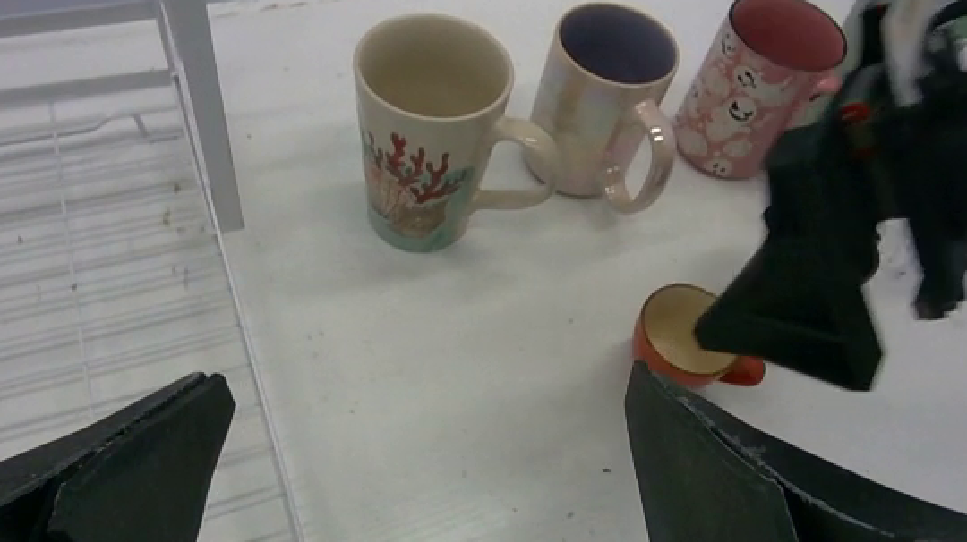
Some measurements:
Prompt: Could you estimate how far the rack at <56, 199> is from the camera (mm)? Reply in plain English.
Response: The range from the camera to the rack at <56, 199> is 485 millimetres.

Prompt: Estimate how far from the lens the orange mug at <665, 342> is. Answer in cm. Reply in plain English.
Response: The orange mug at <665, 342> is at a depth of 42 centimetres.

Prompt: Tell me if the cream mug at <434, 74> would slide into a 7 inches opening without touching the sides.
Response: Yes.

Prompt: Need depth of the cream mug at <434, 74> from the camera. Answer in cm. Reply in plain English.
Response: The camera sees the cream mug at <434, 74> at a depth of 44 centimetres.

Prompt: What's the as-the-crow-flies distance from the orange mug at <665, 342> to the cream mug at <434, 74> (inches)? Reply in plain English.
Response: The actual distance between the orange mug at <665, 342> and the cream mug at <434, 74> is close to 9 inches.

